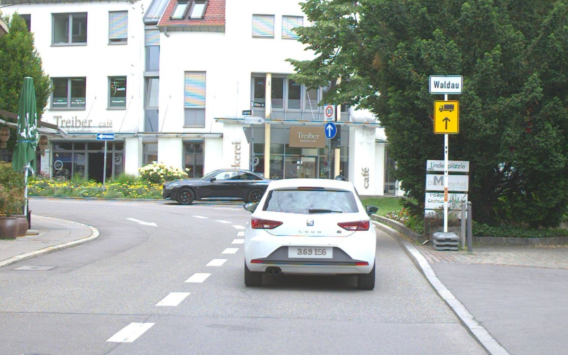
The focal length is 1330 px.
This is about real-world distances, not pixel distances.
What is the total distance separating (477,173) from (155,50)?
42.4m

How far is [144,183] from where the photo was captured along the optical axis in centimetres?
5652

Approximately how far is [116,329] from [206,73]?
52494mm

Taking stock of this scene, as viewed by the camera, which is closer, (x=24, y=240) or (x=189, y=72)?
(x=24, y=240)

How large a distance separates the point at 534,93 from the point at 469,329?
39.3 ft

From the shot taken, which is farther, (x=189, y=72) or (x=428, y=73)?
(x=189, y=72)

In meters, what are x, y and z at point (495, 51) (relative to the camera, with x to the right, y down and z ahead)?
(3.98, -2.36, 25.07)

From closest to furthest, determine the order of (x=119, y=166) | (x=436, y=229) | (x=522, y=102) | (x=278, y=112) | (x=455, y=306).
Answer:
1. (x=455, y=306)
2. (x=522, y=102)
3. (x=436, y=229)
4. (x=278, y=112)
5. (x=119, y=166)

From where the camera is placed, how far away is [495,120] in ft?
80.9

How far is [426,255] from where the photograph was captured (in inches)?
904

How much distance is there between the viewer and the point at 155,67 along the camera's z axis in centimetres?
6594

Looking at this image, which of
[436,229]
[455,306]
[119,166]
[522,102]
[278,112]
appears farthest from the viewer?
[119,166]

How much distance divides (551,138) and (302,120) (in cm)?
3859

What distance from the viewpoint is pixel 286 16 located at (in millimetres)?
64404

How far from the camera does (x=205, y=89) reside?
213ft

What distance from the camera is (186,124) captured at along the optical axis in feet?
213

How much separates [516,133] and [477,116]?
0.80 m

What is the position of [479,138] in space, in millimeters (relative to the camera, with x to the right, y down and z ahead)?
(3649, -728, 24843)

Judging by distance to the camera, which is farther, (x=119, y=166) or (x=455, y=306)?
(x=119, y=166)

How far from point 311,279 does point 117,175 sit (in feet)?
135

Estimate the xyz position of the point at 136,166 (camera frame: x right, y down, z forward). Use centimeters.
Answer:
(-730, -53, 6565)

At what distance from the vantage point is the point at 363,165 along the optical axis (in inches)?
2600

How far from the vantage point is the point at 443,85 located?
24224mm
